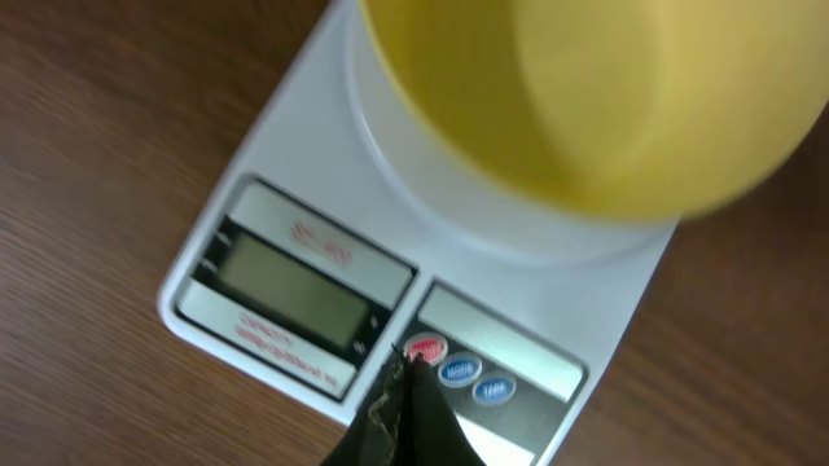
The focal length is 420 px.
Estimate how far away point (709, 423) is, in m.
0.182
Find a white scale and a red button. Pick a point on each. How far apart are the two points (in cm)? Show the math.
White scale: pixel (360, 250), depth ≈ 14.6 cm
Red button: pixel (428, 343), depth ≈ 15.0 cm
Gap in the image plane ≈ 4.1 cm
Depth gap = 15.0 - 14.6 = 0.4 cm
Distance = √(gap in the image plane² + depth gap²) = √(4.1² + 0.4²) = 4.1 cm
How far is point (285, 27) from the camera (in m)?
0.169
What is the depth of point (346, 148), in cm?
14.5
